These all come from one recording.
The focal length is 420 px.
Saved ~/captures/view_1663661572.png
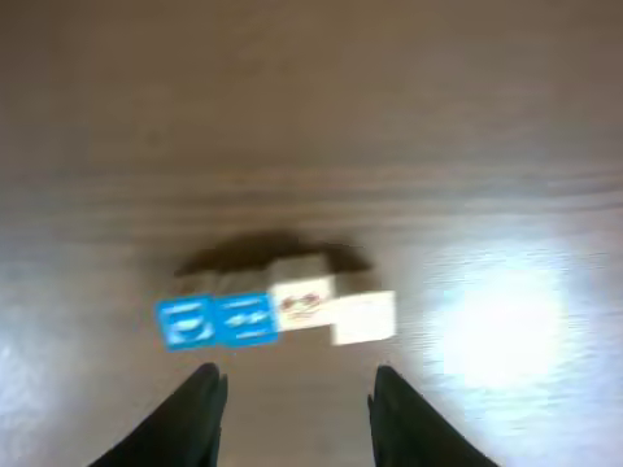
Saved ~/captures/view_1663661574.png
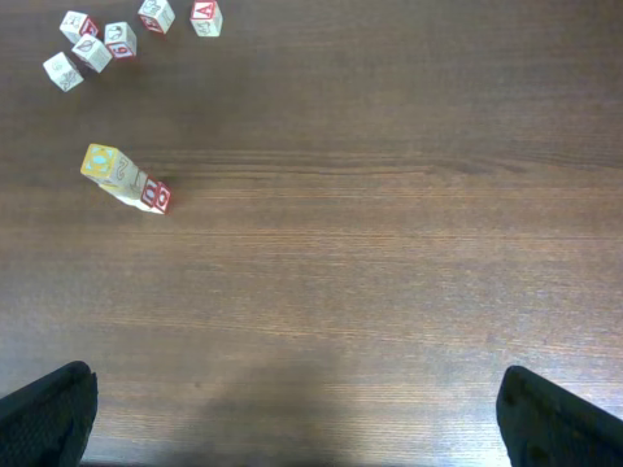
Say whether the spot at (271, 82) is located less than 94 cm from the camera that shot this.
Yes

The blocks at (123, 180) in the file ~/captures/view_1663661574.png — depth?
Approx. 40.5 cm

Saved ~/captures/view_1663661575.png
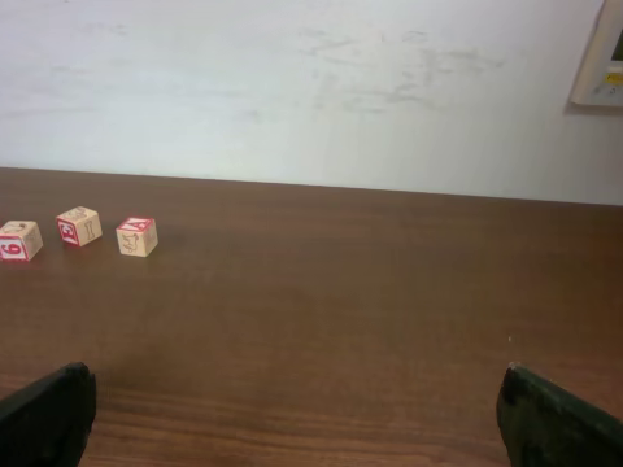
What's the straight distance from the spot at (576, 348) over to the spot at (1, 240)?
Approx. 54.2 cm

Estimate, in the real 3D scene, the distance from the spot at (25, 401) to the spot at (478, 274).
Approx. 44.4 cm

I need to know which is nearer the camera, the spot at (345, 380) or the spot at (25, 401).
The spot at (25, 401)

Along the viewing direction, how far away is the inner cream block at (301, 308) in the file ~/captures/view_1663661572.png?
Approx. 21.7 cm

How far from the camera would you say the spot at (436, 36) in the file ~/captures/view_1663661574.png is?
Approx. 52.1 cm

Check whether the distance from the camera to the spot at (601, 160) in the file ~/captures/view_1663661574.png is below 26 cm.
No

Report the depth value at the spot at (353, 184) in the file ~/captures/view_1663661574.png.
Approx. 48.0 cm

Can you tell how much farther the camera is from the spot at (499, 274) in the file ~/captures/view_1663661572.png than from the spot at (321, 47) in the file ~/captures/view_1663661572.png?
Approx. 4.6 cm

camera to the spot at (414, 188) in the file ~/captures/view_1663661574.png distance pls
Approx. 47.2 cm

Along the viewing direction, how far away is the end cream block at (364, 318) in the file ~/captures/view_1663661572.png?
Approx. 22.2 cm

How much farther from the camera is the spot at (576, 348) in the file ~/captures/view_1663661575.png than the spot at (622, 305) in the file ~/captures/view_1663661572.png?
9.7 cm

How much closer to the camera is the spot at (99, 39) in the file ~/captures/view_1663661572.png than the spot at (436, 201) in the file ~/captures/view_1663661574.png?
26.8 cm

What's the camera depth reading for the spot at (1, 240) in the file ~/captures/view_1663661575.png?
Approx. 40.4 cm

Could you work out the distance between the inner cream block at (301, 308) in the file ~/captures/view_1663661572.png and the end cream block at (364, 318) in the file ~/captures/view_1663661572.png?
Approx. 3.3 cm

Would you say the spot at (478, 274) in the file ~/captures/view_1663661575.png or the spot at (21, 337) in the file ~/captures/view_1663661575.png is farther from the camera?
The spot at (478, 274) in the file ~/captures/view_1663661575.png

